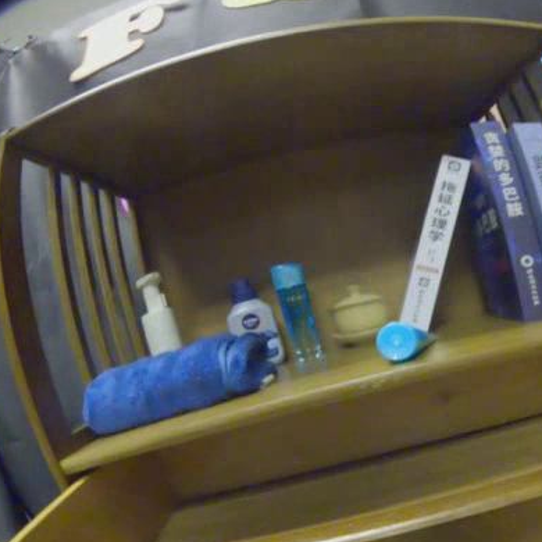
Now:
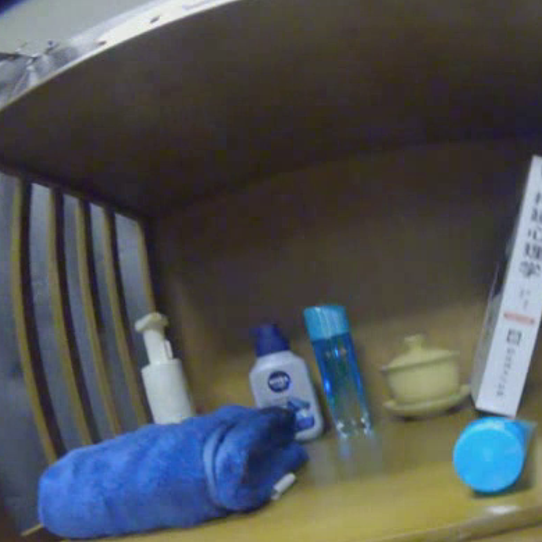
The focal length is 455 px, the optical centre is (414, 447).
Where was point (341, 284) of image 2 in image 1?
[297, 247]
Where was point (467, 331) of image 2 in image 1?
[393, 280]
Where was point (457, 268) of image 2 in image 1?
[386, 235]
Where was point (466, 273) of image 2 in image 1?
[392, 238]
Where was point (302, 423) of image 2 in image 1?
[270, 351]
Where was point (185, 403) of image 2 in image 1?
[177, 341]
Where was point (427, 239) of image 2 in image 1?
[363, 213]
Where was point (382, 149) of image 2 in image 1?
[330, 141]
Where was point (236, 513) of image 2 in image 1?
[239, 395]
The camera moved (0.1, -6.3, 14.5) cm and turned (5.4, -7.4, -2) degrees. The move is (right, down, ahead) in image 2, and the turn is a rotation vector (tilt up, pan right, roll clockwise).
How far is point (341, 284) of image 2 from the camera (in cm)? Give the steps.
Same point in image 1: (297, 247)
Lens distortion: too large to triangulate
Depth by eye ≈ 47.6 cm
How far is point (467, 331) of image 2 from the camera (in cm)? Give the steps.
Same point in image 1: (393, 280)
Lens distortion: too large to triangulate
Depth by eye ≈ 49.4 cm
